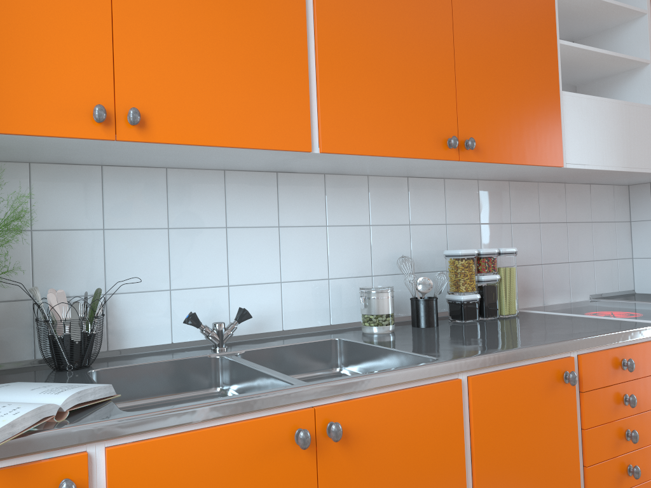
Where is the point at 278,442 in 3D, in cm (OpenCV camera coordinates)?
(-6, 41, 112)

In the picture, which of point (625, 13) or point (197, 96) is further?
point (625, 13)

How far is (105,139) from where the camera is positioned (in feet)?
4.21

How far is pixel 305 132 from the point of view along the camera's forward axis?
5.05 ft

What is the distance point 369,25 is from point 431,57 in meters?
0.25

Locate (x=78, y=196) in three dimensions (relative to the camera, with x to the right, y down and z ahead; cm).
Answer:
(-65, -12, 159)

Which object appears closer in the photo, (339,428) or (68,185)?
(339,428)

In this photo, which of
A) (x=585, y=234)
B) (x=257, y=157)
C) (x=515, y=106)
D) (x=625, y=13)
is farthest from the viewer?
(x=585, y=234)

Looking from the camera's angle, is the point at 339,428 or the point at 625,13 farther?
the point at 625,13

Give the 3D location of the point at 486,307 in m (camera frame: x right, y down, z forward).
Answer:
(0.65, 0.25, 2.06)

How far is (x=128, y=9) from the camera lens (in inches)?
51.9

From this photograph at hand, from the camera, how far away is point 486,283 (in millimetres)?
2057

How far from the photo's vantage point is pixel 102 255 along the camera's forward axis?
161cm

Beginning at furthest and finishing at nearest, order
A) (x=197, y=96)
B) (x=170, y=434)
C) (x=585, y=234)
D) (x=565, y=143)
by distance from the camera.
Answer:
(x=585, y=234) > (x=565, y=143) > (x=197, y=96) > (x=170, y=434)

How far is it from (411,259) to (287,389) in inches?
44.8

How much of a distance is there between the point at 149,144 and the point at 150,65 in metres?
0.19

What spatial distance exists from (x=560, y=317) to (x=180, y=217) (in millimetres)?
1391

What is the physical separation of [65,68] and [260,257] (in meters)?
0.84

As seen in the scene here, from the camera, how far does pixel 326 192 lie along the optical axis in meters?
1.99

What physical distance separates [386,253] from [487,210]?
0.56 m

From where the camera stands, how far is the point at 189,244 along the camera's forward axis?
1.74 meters

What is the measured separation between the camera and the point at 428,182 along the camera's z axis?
2220 millimetres

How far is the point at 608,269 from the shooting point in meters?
2.76
